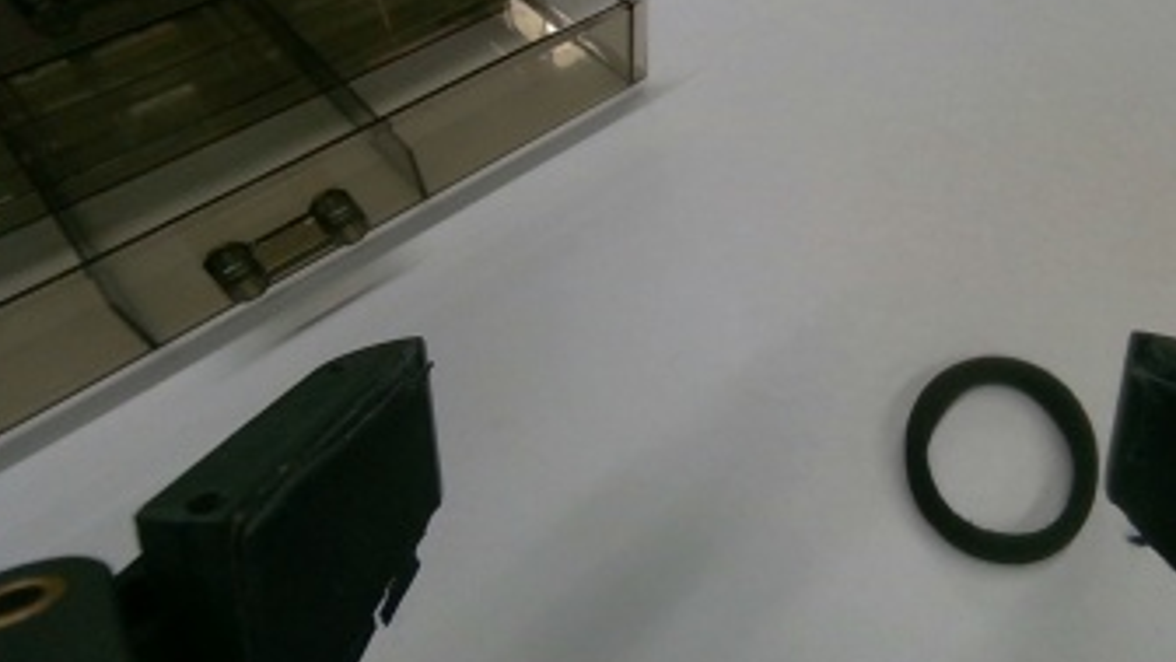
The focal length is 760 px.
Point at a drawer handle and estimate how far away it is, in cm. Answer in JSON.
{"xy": [253, 264], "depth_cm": 16.7}
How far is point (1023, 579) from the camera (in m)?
0.161
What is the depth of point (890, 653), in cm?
15.1
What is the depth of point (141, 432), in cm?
16.5
